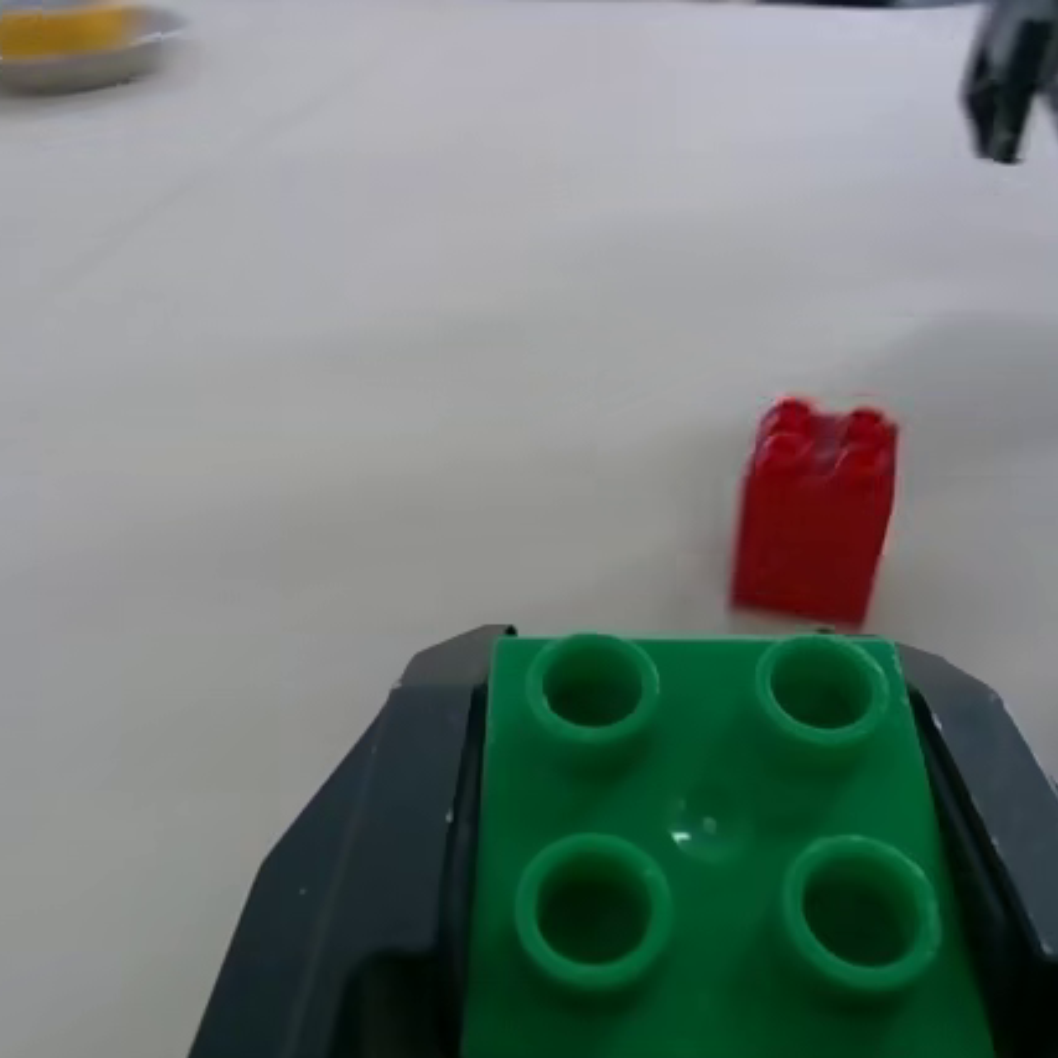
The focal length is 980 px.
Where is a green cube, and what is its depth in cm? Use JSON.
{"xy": [707, 868], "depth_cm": 6.6}
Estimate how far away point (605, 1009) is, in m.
0.06
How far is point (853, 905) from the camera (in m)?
0.07
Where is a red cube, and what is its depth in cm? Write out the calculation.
Location: (818, 509)
Endpoints: (796, 618), (831, 413)
Apparent size = √((831 − 796)² + (618 − 413)²) = 208 px
Actual size ≈ 4.8 cm
Depth = focal length × actual size / apparent size = 980 × 4.8 / 208 = 22.6 cm
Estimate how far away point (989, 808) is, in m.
0.07
